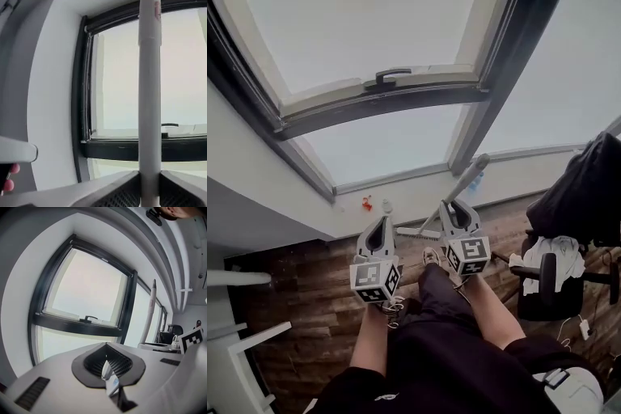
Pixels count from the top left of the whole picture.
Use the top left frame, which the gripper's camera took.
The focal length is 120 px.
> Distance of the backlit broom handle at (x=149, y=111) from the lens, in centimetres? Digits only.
9.2
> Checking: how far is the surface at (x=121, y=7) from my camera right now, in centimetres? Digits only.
69.9
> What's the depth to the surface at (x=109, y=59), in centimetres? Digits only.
77.7
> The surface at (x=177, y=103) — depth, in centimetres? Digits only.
50.0
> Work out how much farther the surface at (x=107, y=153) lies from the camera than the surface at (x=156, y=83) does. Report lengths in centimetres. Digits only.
52.8
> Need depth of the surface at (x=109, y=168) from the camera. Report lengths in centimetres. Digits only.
66.7
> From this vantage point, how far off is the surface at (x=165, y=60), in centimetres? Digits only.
56.1
